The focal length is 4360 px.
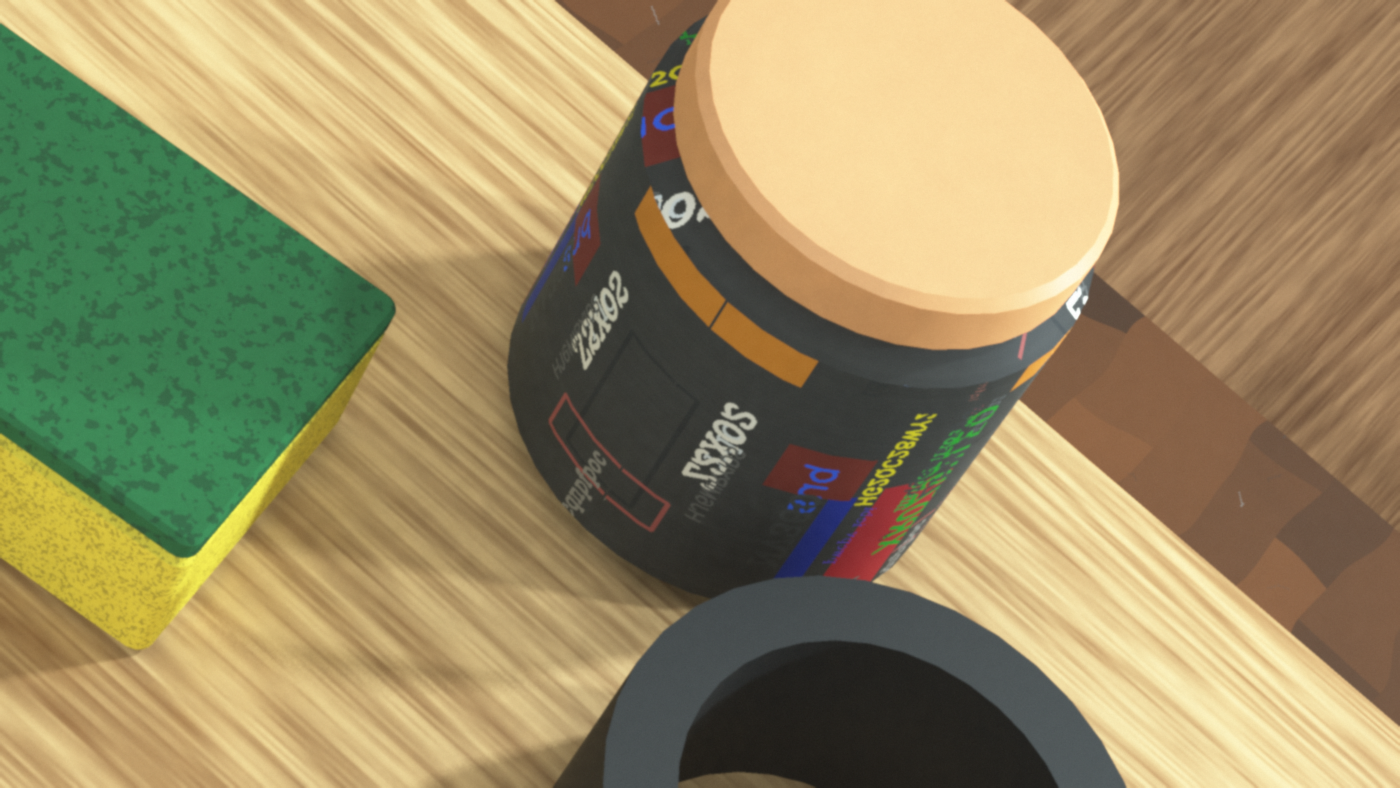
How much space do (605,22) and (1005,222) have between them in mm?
676

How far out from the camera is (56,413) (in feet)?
2.48

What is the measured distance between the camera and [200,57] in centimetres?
86.5

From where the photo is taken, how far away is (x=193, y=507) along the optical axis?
0.76 metres

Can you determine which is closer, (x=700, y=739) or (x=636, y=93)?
(x=700, y=739)

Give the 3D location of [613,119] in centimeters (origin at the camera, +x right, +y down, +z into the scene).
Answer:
(-1.8, -5.6, 89.5)

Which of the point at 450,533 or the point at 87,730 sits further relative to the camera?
the point at 450,533

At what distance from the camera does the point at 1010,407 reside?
806mm

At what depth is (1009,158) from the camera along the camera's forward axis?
2.576 feet

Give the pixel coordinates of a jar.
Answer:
[811, 284]

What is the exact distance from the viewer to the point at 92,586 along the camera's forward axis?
0.77 metres

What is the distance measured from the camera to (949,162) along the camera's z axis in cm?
77.9

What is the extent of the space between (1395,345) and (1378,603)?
1423 millimetres

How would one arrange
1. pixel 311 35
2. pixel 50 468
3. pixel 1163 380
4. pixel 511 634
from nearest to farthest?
1. pixel 50 468
2. pixel 511 634
3. pixel 311 35
4. pixel 1163 380

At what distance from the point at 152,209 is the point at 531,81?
0.13 metres

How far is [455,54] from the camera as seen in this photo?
89.0 centimetres

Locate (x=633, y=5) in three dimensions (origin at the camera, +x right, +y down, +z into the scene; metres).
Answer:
(-0.022, -0.129, 1.448)

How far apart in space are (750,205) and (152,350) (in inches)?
4.31
